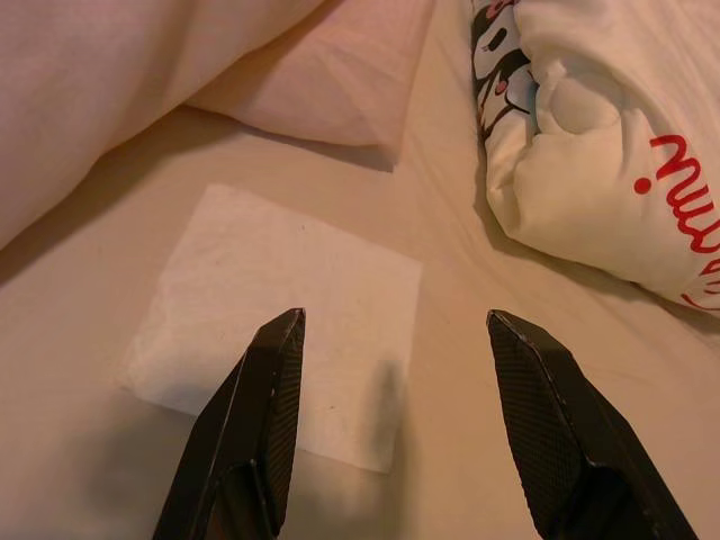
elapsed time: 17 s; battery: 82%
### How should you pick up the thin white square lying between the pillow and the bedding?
Pinch it gently near an edge and lift slowly so it doesn't tear.

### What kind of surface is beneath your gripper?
A bed with a pale sheet

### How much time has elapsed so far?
17 seconds have elapsed so far.

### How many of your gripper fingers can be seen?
Two fingers

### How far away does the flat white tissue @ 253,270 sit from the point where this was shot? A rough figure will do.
18 centimeters.

